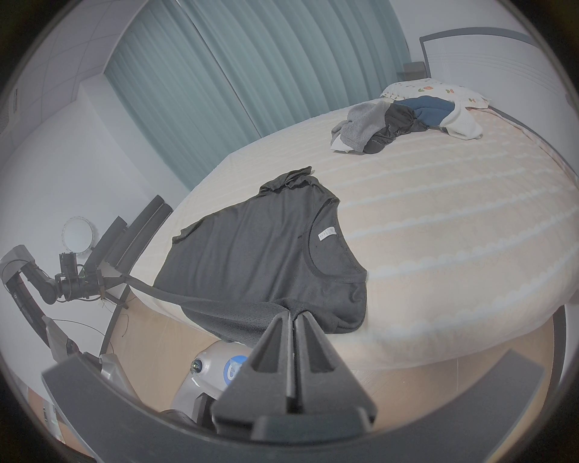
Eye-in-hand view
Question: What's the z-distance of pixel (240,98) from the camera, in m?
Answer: 1.262 meters

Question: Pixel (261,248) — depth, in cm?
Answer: 31.8 centimeters

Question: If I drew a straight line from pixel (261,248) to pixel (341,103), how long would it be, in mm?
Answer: 1610 millimeters

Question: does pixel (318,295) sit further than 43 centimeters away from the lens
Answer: Nope

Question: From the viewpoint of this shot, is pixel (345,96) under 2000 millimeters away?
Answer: Yep

